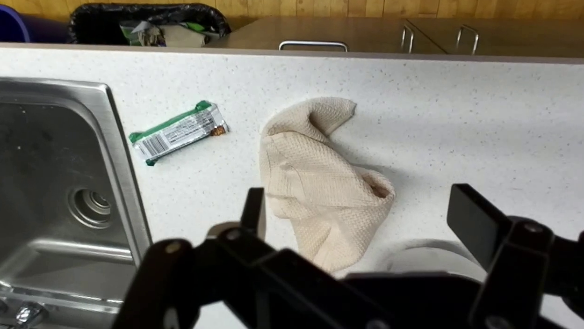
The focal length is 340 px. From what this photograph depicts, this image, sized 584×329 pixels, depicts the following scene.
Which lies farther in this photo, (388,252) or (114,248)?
(114,248)

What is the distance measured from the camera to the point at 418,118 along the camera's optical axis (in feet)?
1.366

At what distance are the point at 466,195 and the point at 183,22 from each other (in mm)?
852

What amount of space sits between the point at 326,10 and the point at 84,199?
0.996 metres

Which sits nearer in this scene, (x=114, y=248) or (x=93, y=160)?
(x=93, y=160)

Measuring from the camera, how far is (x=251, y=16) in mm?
1269

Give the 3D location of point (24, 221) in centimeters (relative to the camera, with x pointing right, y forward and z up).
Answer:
(-49.9, 64.2, -10.7)

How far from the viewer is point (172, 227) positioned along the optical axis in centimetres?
55.2

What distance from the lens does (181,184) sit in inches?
20.06

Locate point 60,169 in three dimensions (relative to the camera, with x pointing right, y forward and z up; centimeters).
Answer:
(-37.7, 56.0, -0.8)

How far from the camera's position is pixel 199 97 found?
17.35 inches

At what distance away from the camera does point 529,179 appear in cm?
43.3

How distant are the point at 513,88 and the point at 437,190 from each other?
150mm

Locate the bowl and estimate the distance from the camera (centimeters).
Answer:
(435, 260), 48.5 centimeters

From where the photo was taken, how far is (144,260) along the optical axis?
102 millimetres

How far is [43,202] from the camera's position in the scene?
23.99 inches

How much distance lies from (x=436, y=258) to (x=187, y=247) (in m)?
0.458

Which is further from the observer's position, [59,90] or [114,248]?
[114,248]
